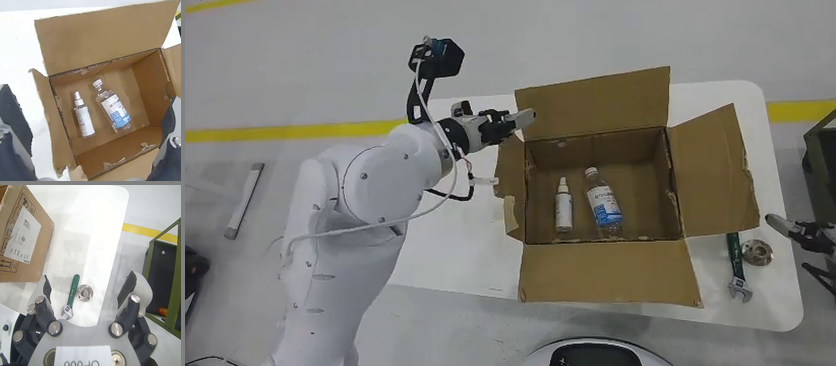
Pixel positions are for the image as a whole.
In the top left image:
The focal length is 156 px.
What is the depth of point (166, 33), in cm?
37.9
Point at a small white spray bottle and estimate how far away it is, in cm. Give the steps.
Location: (83, 120)
Opposite edges: (76, 91), (89, 136)
Size in the image = sqrt((89 - 76)^2 + (136 - 91)^2) = 47 px
Physical size: about 13.7 cm
Distance from the camera = focal length * physical size / size in the image = 156 * 13.7 / 47 = 45.5 cm
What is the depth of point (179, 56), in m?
0.399
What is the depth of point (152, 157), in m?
0.355
